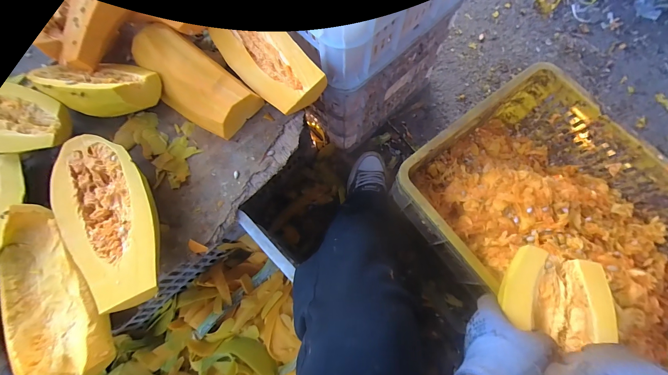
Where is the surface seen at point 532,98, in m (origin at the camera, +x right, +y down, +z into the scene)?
(0.388, -0.174, 0.577)

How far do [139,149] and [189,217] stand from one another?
0.486 ft

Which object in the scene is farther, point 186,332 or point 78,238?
point 186,332

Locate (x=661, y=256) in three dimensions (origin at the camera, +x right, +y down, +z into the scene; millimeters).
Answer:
(556, 117, 502)

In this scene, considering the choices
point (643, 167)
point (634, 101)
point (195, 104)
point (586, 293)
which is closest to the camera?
point (586, 293)

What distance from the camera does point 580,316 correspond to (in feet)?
1.134

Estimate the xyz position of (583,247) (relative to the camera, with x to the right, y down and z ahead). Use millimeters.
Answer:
(368, 88, 436)

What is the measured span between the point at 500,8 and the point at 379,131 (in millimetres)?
548

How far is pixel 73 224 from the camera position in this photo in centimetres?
38.8

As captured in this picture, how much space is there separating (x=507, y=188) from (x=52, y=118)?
0.719 metres

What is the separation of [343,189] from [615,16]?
0.937 meters

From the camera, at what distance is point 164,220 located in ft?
1.377

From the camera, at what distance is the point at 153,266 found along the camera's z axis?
0.347 m

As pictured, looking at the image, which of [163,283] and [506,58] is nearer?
[163,283]

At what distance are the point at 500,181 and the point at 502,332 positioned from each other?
0.803 feet

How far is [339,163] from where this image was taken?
763mm

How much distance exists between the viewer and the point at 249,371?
1.631 ft

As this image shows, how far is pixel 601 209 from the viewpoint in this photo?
52.8 cm

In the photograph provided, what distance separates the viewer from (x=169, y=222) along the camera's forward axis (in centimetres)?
42.3

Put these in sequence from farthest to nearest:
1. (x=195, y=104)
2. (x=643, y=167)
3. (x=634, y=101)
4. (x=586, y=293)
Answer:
(x=634, y=101) → (x=643, y=167) → (x=195, y=104) → (x=586, y=293)

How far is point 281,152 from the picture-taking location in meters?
0.448

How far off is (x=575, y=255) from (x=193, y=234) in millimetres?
552

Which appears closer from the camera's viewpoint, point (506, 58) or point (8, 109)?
point (8, 109)
